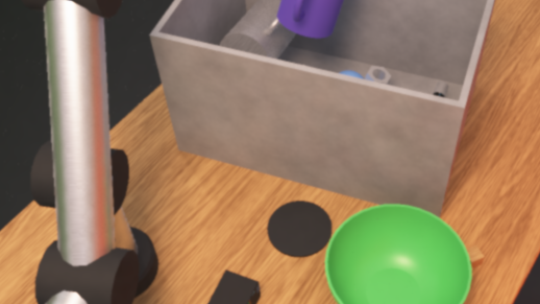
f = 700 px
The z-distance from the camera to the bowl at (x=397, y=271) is 86.8 cm.
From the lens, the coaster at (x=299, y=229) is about 91.5 cm away.
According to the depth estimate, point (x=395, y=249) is 87.6 cm from the camera.
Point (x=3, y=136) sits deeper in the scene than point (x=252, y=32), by 133.2 cm.
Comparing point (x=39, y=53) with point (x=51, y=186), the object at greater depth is point (x=39, y=53).
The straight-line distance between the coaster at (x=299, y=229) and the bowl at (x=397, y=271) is 13.7 cm.
